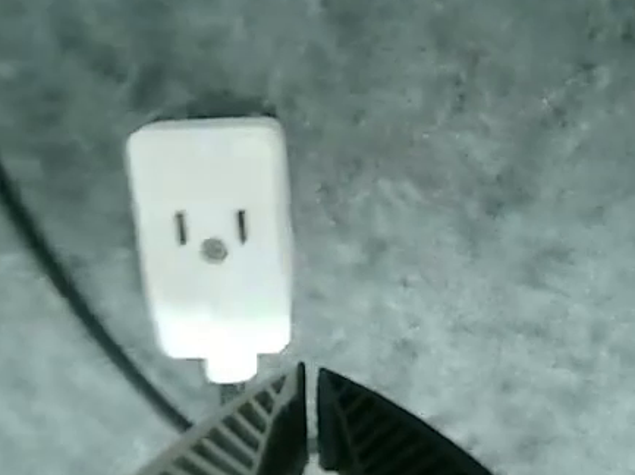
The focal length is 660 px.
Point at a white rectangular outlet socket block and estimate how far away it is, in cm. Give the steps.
Location: (208, 179)
Endpoints: (139, 256), (290, 245)
Apparent span = √((290 - 139)² + (256 - 245)²) = 151 px
Actual span ≈ 3.2 cm
Distance from the camera = focal length · actual span / apparent span = 660 · 3.2 / 151 = 14.0 cm
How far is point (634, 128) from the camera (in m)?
0.15
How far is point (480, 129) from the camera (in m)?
0.14
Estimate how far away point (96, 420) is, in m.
0.17
